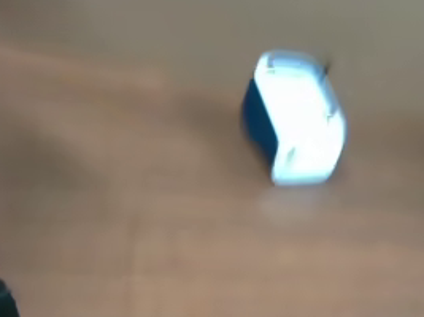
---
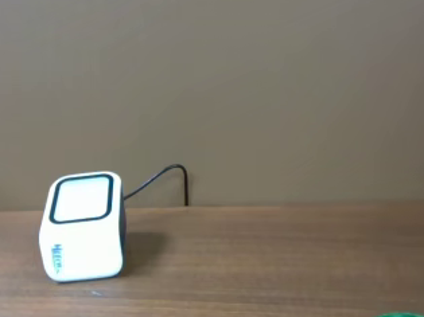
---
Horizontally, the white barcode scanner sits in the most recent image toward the left.
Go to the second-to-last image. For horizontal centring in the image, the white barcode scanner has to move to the left.
